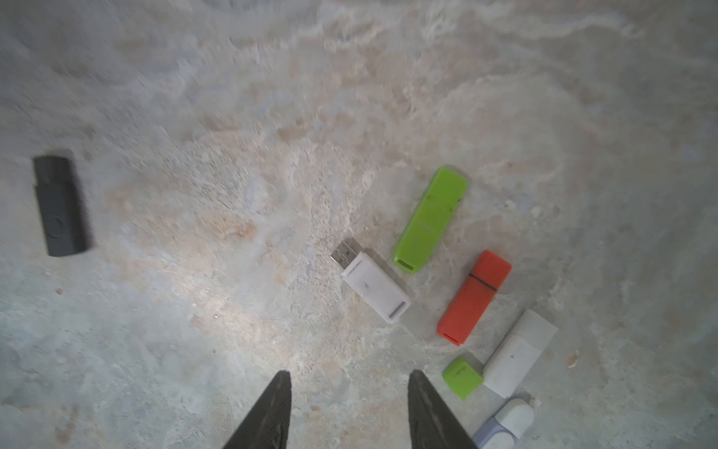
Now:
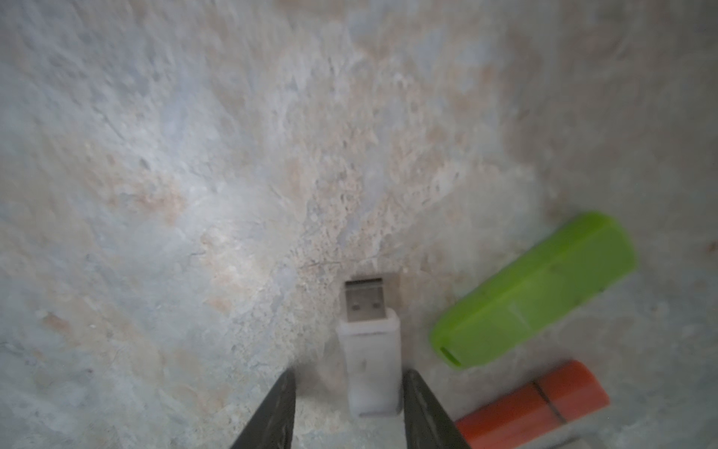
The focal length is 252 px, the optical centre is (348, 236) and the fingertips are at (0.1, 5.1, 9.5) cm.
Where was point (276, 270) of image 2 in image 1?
[304, 249]
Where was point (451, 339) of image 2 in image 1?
[400, 252]
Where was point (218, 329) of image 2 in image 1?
[281, 296]
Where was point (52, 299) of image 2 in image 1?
[196, 305]
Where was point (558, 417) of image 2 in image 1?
[490, 288]
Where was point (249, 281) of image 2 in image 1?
[292, 260]
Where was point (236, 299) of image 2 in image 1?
[287, 274]
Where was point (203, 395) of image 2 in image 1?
[279, 350]
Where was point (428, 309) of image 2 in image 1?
[387, 246]
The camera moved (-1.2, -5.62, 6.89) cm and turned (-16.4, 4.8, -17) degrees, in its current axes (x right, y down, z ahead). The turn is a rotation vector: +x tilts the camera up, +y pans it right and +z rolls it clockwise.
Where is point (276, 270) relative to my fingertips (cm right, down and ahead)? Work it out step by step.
In image 1: (304, 249)
Lens distortion: small
Without the rotation = (304, 249) rotated by (16.4, -4.8, 17) degrees = (289, 159)
Disparity in y = 159 − 270 = -111 px
Pixels from centre = 159 − 236 = -77 px
Depth = (focal length × move down − pixels from centre × move ahead) / disparity = (252 × (-5.62) − (-77) × 6.89) / (-111) = (-1416.24 − (-530.53)) / (-111) = -885.71 / (-111) = 8.0 cm
Right of the camera = (x − centre x) × depth / focal length = (276 − 348) × 8.0 / 252 = -2.3 cm
Down from the camera = (y − centre y) × depth / focal length = (270 − 236) × 8.0 / 252 = 1.1 cm
From the fingertips = (right, down, depth) − fingertips = (-2.3, 1.1, 8.0) − (0.1, 5.1, 9.5) = (-2.4, -4.0, -1.5) cm
Between the fingers? no
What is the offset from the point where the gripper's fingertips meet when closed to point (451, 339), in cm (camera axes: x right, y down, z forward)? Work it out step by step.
In image 1: (400, 252)
Lens distortion: small
Without the rotation = (400, 252) rotated by (16.4, -4.8, 17) degrees = (383, 192)
Disparity in y = 192 − 339 = -147 px
Pixels from centre = 192 − 236 = -44 px
Depth = (focal length × move down − pixels from centre × move ahead) / disparity = (252 × (-5.62) − (-44) × 6.89) / (-147) = (-1416.24 − (-303.16)) / (-147) = -1113.08 / (-147) = 7.6 cm
Right of the camera ≈ 3.1 cm
Down from the camera ≈ 2.9 cm
From the fingertips = (right, down, depth) − fingertips = (3.1, 2.9, 7.6) − (0.1, 5.1, 9.5) = (3.0, -2.2, -1.9) cm
Between the fingers? no
